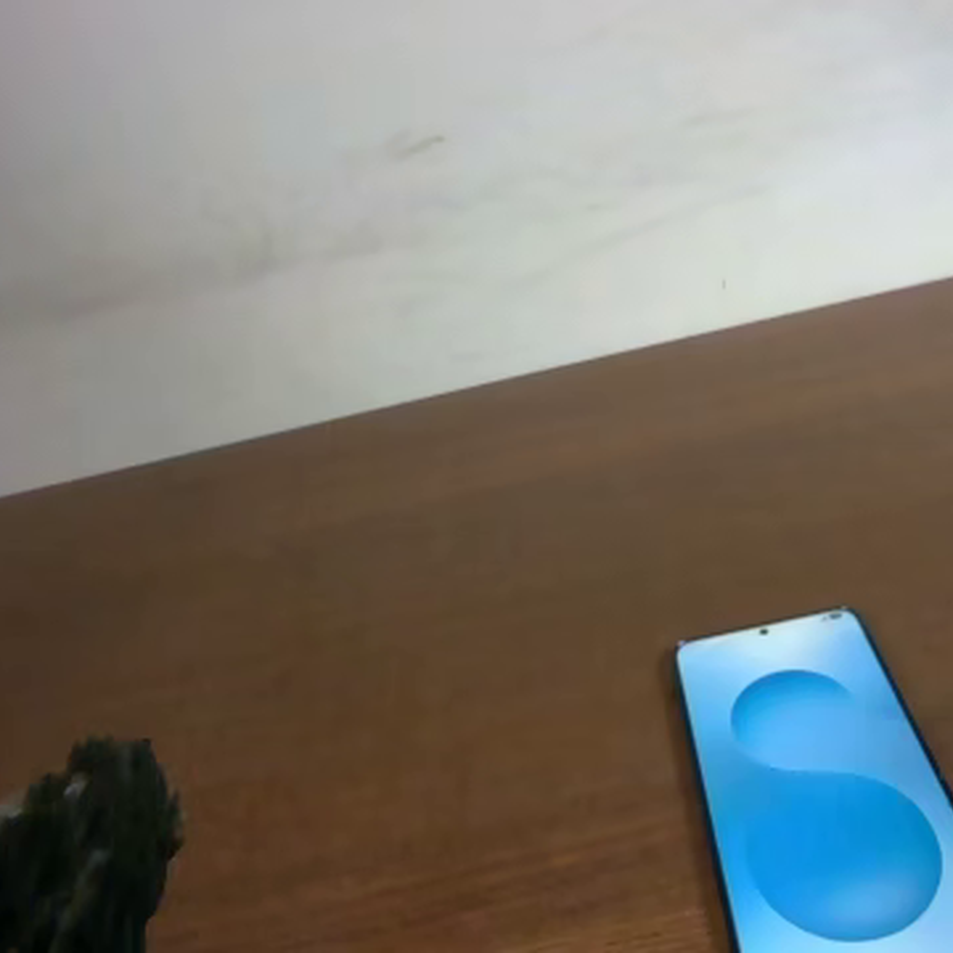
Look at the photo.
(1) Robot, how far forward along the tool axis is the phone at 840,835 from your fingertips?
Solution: Roughly 11.5 centimetres
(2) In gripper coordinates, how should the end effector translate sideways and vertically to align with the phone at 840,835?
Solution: 7.9 centimetres right, 13.9 centimetres down
